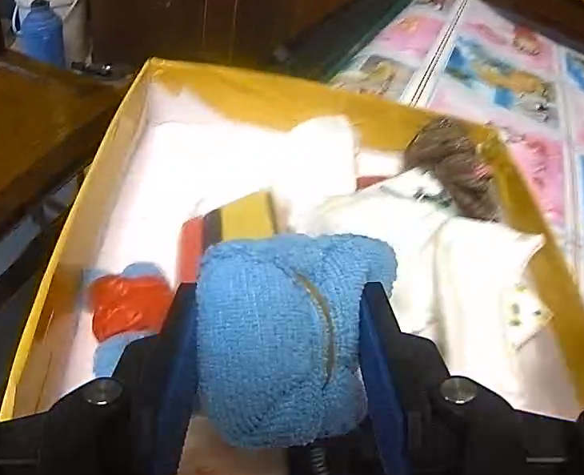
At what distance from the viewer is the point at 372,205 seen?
0.644ft

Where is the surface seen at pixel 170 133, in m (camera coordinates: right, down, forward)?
(-0.074, -0.062, 0.288)

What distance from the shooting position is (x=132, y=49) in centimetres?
157.2

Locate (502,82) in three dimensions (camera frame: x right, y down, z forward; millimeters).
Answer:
(220, -154, 459)

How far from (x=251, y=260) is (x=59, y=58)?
1.65 metres

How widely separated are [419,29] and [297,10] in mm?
1054

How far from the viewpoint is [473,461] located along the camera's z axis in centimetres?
6.8

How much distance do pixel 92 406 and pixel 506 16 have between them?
72.9 cm

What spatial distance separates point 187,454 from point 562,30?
138.2 cm

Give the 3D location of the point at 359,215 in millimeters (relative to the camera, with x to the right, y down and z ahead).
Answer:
(26, -8, 192)

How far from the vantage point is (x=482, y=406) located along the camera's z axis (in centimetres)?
8.0

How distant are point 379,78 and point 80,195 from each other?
28.5cm

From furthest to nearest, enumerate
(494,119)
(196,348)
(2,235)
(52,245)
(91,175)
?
1. (2,235)
2. (494,119)
3. (52,245)
4. (91,175)
5. (196,348)

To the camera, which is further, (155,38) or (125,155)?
(155,38)

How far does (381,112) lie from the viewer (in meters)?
0.30

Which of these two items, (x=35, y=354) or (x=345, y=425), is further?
(x=35, y=354)

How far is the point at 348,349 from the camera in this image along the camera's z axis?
0.363ft

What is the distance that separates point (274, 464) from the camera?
0.15m

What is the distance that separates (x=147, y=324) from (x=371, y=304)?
0.276ft

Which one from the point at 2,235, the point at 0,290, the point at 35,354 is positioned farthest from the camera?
the point at 2,235

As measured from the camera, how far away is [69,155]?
0.67 metres

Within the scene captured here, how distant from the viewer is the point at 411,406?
0.276ft

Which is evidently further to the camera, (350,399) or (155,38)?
(155,38)
